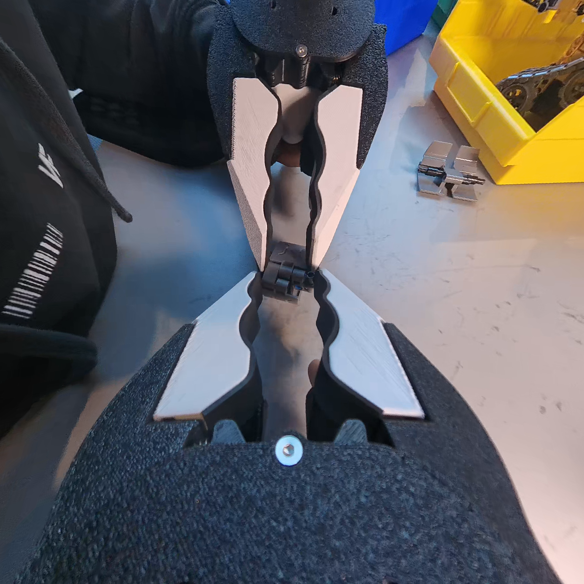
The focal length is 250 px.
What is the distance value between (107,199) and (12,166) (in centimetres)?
6.2

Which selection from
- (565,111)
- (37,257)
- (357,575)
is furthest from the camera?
(565,111)

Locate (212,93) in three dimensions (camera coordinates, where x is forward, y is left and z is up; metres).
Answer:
(0.127, 0.041, 0.103)

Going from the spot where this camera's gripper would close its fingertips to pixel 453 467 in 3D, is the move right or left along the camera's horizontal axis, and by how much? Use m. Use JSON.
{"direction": "right", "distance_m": 0.035}

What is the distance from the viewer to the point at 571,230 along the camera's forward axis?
0.748 feet

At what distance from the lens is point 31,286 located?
0.410ft

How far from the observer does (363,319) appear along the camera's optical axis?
0.307ft

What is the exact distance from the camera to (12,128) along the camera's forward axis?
0.121 metres

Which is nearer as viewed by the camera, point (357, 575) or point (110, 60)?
point (357, 575)

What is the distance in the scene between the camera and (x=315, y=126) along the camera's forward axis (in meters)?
0.131

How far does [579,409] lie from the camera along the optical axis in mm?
158

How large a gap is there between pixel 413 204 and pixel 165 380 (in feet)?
0.816

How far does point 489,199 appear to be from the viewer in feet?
0.794

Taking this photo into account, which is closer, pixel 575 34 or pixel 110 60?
pixel 110 60

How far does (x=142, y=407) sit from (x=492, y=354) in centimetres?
21.0

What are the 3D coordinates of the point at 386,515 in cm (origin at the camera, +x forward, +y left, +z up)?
(4.3, -1.7, -3.9)

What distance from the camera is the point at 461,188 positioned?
24.4cm

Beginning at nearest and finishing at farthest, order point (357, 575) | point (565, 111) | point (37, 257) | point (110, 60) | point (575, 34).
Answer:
point (357, 575), point (37, 257), point (565, 111), point (110, 60), point (575, 34)

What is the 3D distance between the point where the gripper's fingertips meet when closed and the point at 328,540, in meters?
0.125

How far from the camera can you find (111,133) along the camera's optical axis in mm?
242

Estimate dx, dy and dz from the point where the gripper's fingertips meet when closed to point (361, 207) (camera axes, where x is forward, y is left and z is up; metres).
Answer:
(0.076, -0.065, 0.064)

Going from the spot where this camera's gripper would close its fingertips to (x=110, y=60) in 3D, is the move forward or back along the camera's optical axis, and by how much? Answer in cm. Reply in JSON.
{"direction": "forward", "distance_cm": 6.5}

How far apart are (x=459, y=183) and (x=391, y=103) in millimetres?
162

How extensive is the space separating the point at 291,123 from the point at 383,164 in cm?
13.8

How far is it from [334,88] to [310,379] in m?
0.167

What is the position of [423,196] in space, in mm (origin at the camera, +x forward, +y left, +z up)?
(240, -128, 93)

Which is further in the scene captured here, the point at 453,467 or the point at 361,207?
the point at 361,207
